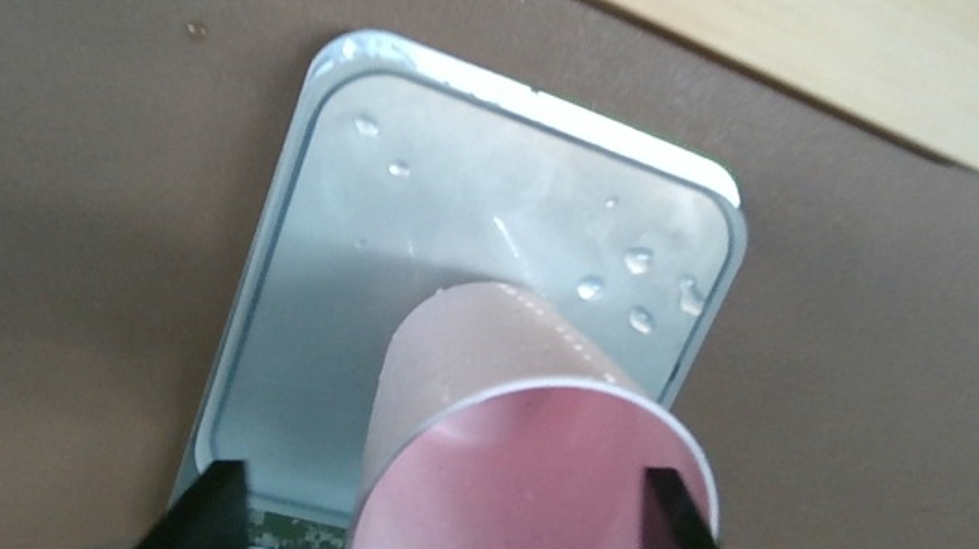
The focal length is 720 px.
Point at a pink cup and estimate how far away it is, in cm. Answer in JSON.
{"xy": [522, 529], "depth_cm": 19.3}
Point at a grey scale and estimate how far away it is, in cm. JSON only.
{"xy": [430, 234], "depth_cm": 20.3}
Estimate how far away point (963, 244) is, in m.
0.28
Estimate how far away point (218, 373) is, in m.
0.21
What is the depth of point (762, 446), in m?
0.29
